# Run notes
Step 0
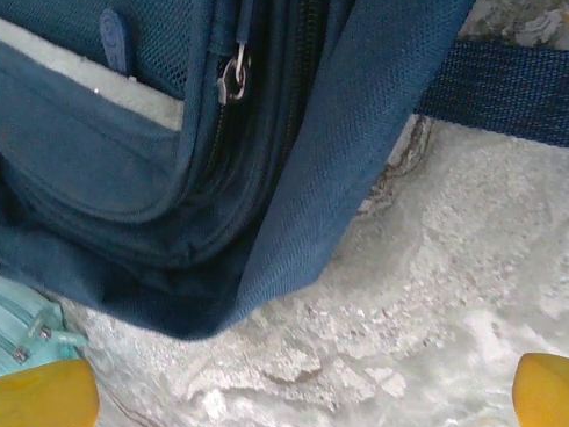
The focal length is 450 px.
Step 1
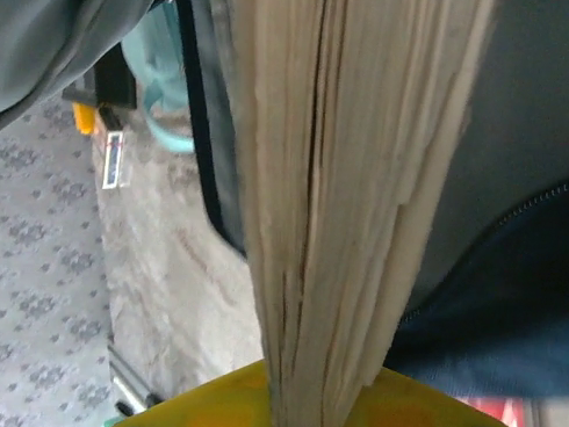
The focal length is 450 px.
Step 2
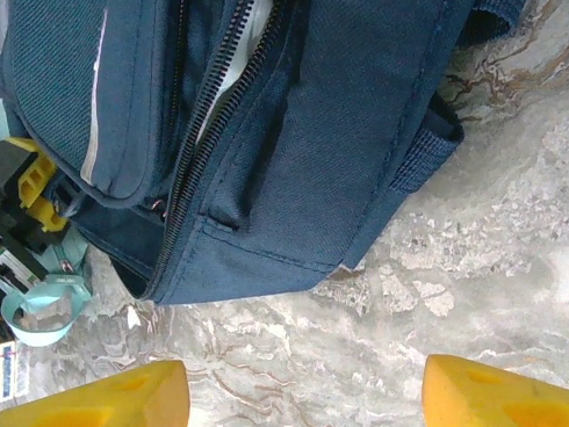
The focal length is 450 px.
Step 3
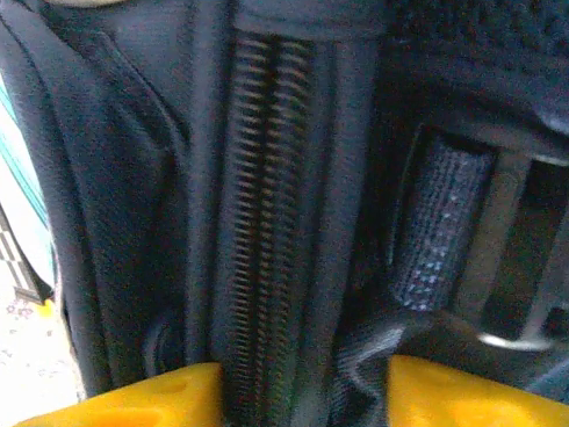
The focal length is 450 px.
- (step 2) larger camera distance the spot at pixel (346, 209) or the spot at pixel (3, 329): spot at pixel (3, 329)
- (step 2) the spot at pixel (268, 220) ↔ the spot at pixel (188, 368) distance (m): 0.19
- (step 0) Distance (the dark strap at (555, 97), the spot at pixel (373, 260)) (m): 0.08
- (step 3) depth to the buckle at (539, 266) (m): 0.07
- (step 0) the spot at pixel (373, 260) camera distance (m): 0.17
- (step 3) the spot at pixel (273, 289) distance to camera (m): 0.08
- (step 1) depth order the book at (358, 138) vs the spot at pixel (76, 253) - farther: spot at pixel (76, 253)
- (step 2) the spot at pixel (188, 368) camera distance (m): 0.30
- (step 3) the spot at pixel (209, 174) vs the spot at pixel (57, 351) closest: spot at pixel (209, 174)
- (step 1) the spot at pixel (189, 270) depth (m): 0.45
